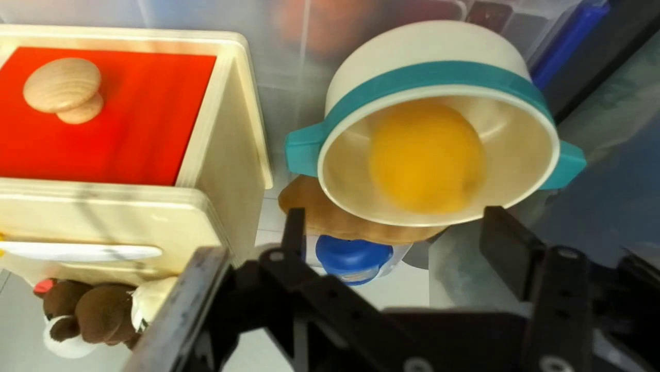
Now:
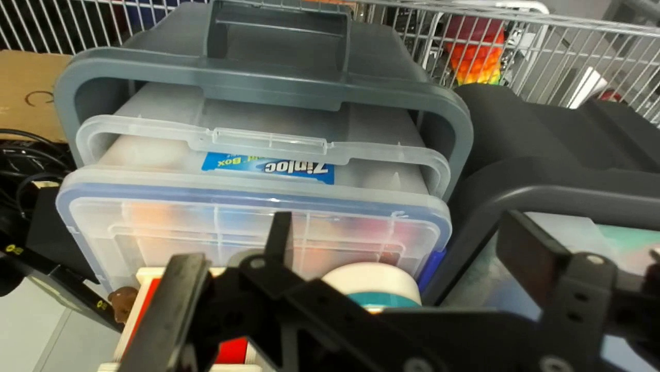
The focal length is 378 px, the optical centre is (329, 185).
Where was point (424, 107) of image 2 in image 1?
out of view
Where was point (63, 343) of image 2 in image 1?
hidden
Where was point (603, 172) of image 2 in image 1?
out of view
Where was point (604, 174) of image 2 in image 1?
out of view
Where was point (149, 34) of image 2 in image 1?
out of view
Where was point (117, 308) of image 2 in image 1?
out of view
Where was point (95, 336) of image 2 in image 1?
hidden
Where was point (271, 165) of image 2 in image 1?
out of view
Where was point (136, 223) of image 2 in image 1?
out of view
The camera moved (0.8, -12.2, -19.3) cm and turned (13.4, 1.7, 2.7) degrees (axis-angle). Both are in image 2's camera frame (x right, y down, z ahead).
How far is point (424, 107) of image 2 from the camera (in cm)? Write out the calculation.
In image 1: out of view, so can't triangulate
Depth ≈ 35.2 cm
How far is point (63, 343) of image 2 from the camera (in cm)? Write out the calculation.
In image 1: hidden, so can't triangulate
Depth ≈ 120.1 cm
